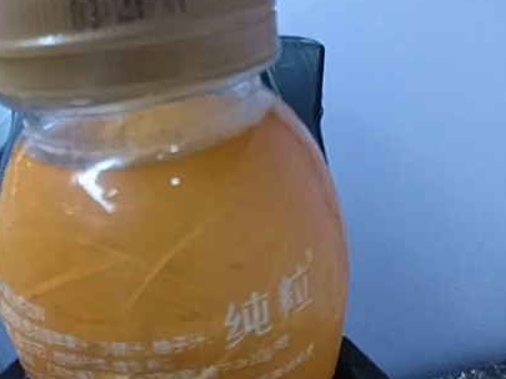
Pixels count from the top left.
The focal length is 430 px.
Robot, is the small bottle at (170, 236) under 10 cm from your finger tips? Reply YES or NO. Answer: YES
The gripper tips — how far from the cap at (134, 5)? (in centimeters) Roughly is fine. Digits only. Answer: 8
